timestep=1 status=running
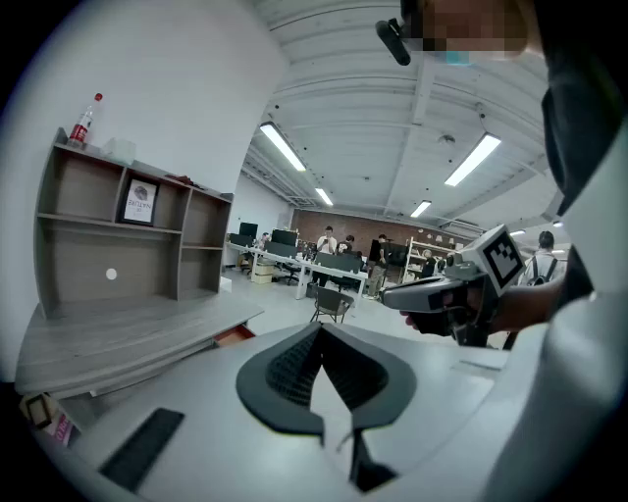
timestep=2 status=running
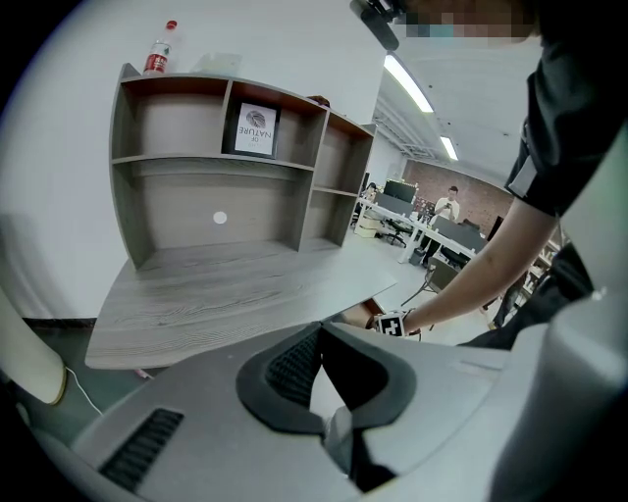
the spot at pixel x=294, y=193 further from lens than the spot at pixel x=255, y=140 yep
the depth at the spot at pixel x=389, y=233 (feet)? 11.4 feet
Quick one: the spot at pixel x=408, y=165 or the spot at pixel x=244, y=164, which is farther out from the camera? the spot at pixel x=408, y=165
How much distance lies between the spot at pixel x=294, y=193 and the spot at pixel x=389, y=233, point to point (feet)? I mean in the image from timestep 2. 11.3 feet
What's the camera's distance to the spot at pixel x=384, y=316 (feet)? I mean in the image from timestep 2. 1.2 feet
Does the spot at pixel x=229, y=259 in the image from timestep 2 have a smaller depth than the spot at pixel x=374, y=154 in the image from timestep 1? yep
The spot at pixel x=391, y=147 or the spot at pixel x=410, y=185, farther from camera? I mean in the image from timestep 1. the spot at pixel x=410, y=185
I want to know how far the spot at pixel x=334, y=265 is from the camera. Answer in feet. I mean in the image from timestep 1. 8.7 feet
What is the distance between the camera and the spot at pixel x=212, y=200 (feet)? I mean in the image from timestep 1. 2.5 feet
